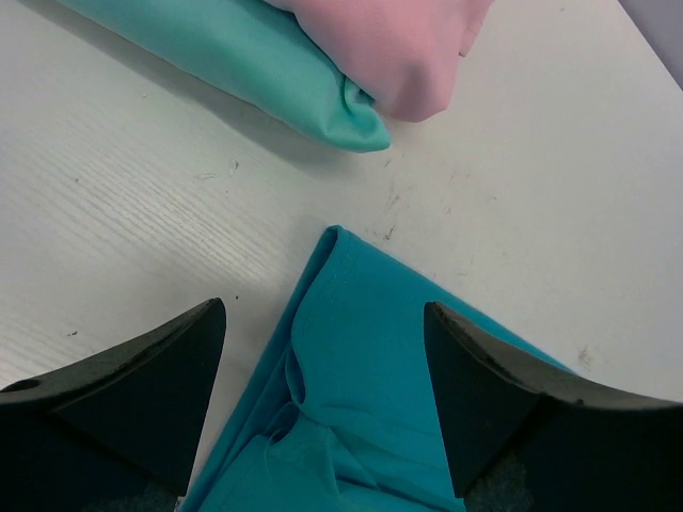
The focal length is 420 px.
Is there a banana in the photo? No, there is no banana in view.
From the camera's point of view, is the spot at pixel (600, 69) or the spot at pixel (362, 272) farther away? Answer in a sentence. I think the spot at pixel (600, 69).
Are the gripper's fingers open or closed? The gripper's fingers are open.
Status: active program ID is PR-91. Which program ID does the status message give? PR-91
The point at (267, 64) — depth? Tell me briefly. Roughly 17.0 cm from the viewpoint.
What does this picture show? Two dark gripper fingers are positioned over a teal cloth on a pale, marked surface, with lighter aqua and pink fabrics near the top.
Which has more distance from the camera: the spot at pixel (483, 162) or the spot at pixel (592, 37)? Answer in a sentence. The spot at pixel (592, 37) is the farther one.
